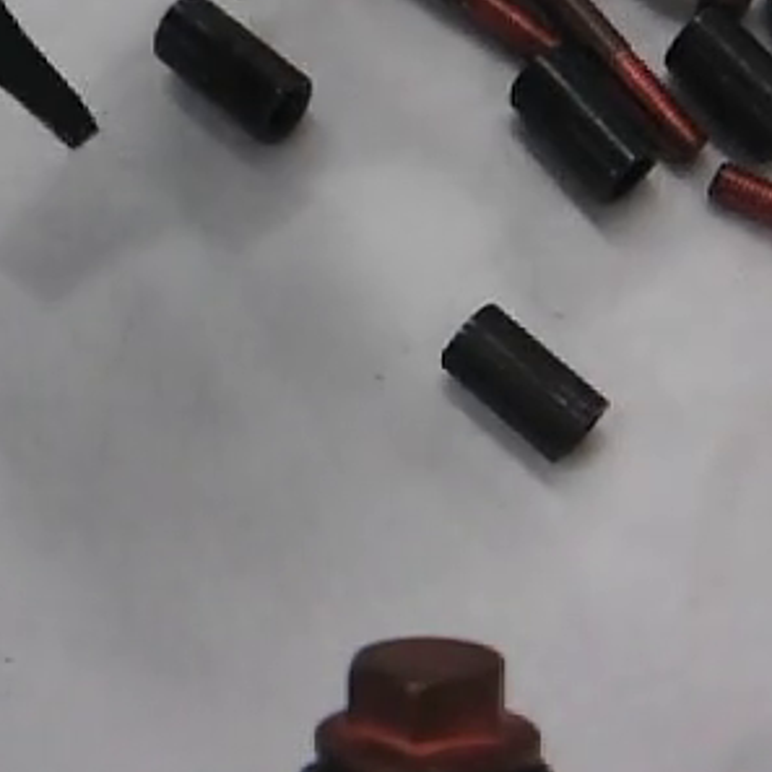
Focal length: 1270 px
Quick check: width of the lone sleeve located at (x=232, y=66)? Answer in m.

0.017 metres

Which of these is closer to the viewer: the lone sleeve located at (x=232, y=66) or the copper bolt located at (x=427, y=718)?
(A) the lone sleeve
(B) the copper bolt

(B) the copper bolt

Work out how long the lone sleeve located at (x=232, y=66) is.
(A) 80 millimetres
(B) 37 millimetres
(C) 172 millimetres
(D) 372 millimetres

(B) 37 millimetres

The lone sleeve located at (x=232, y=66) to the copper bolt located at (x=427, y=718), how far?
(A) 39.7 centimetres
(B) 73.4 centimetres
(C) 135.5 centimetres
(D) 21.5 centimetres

(D) 21.5 centimetres

